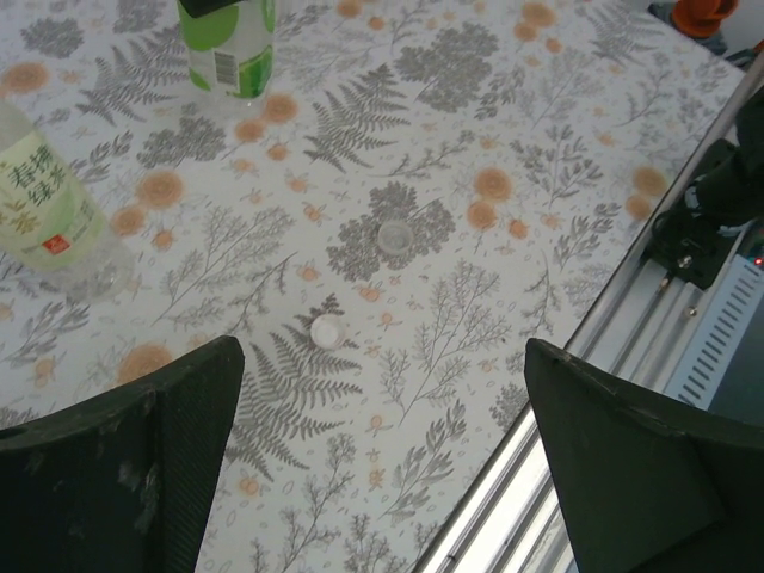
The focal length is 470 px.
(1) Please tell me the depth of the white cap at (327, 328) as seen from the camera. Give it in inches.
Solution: approx. 15.7 inches
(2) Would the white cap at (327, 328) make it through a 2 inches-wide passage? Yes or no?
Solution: yes
